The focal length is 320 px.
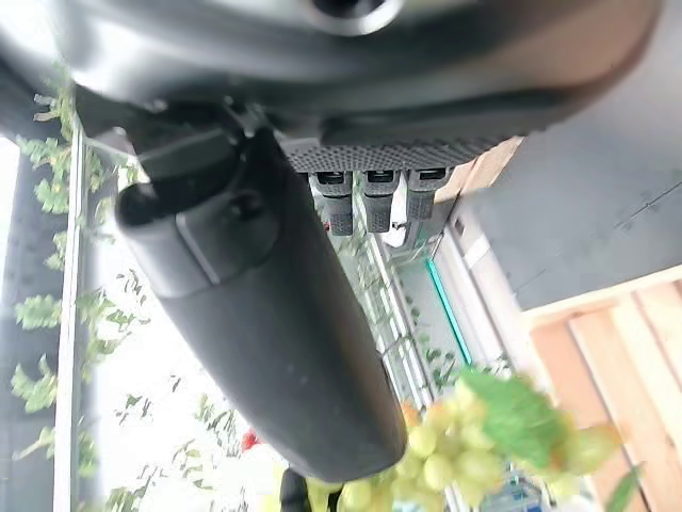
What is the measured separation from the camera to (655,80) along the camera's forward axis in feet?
1.150

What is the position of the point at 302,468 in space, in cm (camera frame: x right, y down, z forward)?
(-1.0, 5.3, 8.5)

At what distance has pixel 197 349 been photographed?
0.212 ft

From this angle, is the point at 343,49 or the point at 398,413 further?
the point at 398,413

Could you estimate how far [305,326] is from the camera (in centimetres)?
6.4

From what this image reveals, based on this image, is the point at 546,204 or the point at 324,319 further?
the point at 546,204

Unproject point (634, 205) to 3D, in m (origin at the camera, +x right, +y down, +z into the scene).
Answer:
(0.392, -0.082, 0.428)

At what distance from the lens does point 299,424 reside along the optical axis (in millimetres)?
74

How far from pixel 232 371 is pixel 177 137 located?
4.4cm

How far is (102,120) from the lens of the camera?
52mm

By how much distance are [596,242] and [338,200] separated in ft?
1.805

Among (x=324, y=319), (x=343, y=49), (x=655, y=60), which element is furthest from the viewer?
(x=655, y=60)

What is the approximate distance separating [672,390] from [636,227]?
22.5 cm

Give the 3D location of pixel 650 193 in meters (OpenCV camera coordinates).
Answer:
(0.389, -0.092, 0.401)

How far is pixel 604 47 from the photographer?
0.161 feet

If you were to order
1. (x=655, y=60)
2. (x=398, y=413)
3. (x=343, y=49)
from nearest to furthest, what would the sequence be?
(x=343, y=49), (x=398, y=413), (x=655, y=60)

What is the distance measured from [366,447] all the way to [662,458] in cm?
57.3

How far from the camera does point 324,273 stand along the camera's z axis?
0.066 meters

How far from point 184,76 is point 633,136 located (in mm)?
542

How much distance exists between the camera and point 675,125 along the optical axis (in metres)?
0.346

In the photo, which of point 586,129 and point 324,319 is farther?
point 586,129

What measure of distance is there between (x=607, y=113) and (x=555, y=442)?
433 millimetres

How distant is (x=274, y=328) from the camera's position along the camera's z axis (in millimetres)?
61
